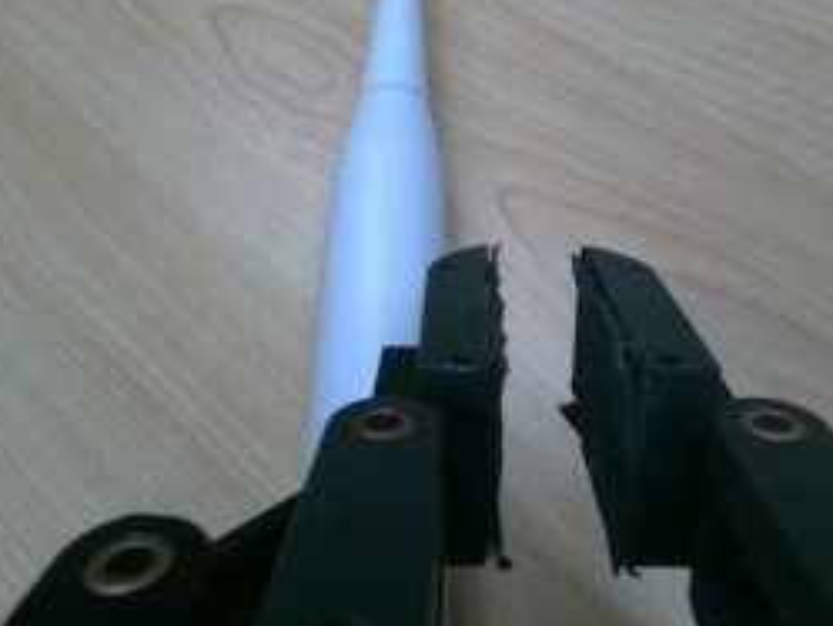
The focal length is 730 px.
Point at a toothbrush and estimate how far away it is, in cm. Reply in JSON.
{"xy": [386, 236], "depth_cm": 14.2}
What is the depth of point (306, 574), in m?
0.052
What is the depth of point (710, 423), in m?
0.072
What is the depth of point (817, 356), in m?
0.138
